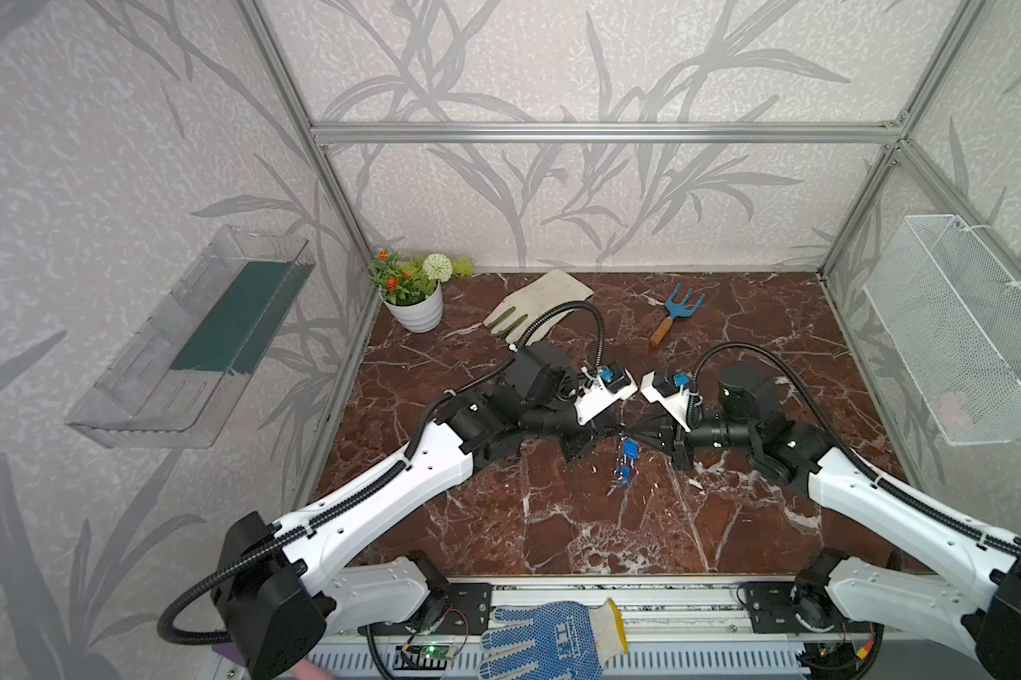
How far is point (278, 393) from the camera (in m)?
0.897
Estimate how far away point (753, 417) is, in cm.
60.6
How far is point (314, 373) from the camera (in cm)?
101.9
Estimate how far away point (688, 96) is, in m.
0.942
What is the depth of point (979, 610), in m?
0.478
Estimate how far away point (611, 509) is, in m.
0.858
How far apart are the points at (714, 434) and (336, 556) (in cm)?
46.5
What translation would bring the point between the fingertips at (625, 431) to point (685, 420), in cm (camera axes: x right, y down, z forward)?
7.4, -3.5, -8.2
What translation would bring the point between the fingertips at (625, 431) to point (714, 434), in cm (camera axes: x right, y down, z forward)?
11.5, -1.5, -7.6
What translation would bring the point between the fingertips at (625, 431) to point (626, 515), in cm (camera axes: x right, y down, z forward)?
1.3, 18.0, 12.0
